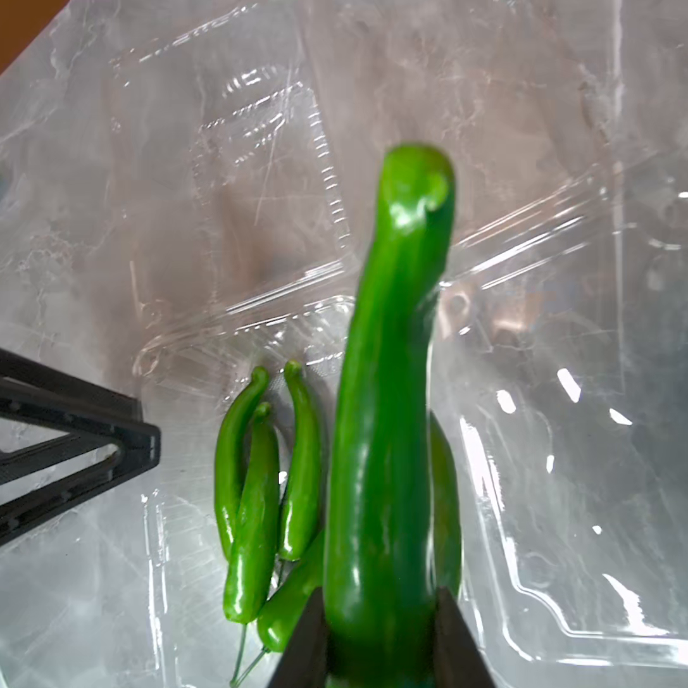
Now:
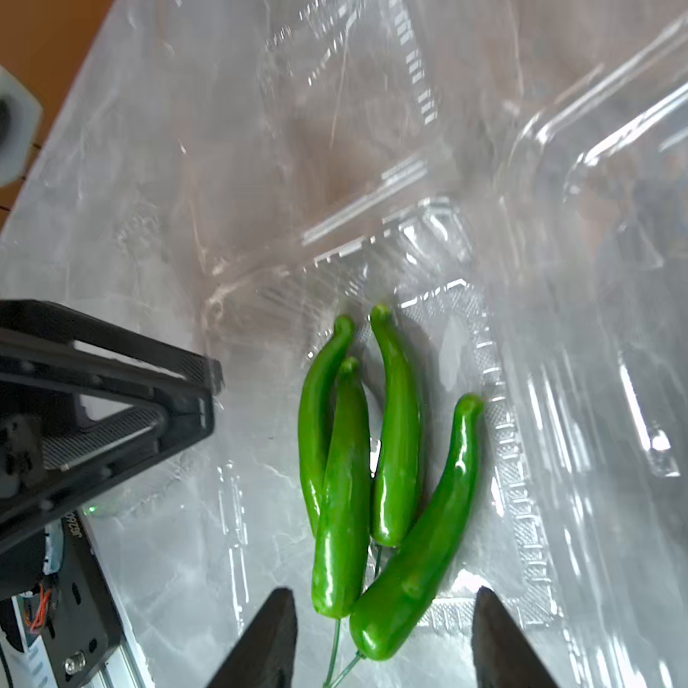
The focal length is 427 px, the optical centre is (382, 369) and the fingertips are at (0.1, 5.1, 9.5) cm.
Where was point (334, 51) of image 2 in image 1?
[262, 146]
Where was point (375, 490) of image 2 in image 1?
[282, 513]
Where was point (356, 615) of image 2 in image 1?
[262, 618]
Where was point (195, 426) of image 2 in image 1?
[144, 459]
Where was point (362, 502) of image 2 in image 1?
[272, 523]
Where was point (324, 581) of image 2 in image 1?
[235, 592]
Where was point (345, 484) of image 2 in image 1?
[258, 507]
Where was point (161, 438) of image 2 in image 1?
[115, 468]
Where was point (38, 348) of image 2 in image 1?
[27, 391]
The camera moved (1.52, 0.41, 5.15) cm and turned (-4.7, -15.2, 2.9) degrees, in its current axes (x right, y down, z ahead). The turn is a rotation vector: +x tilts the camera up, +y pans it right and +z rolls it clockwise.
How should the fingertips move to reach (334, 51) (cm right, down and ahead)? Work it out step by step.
In image 1: (262, 146)
Lens distortion: small
Without the rotation = (262, 146) rotated by (4.7, 15.2, -2.9) degrees = (364, 114)
Disparity in y = 114 - 51 = 63 px
Pixels from centre = 114 - 369 = -255 px
Depth = (focal length * move down - pixels from centre * move ahead) / disparity = (427 * 0.41 - (-255) * 5.15) / 63 = (175.07 - (-1313.25)) / 63 = 1488.32 / 63 = 23.6 cm
Right of the camera ~ -2.6 cm
Down from the camera ~ -16.5 cm
Offset = (right, down, depth) - fingertips = (-2.6, -16.5, 23.6) - (0.1, 5.1, 9.5) = (-2.7, -21.6, 14.1) cm
Between the fingers? no
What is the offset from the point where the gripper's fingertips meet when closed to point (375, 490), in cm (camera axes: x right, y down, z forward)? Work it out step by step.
In image 1: (282, 513)
Lens distortion: small
Without the rotation = (282, 513) rotated by (4.7, 15.2, -2.9) degrees = (404, 474)
Disparity in x = 404 - 375 = 29 px
Pixels from centre = 404 - 382 = 22 px
Depth = (focal length * move right - pixels from centre * move ahead) / disparity = (427 * 1.52 - 22 * 5.15) / 29 = (649.04 - 113.3) / 29 = 535.74 / 29 = 18.5 cm
Right of the camera ~ -0.3 cm
Down from the camera ~ 4.9 cm
Offset = (right, down, depth) - fingertips = (-0.3, 4.9, 18.5) - (0.1, 5.1, 9.5) = (-0.4, -0.2, 9.0) cm
Between the fingers? no
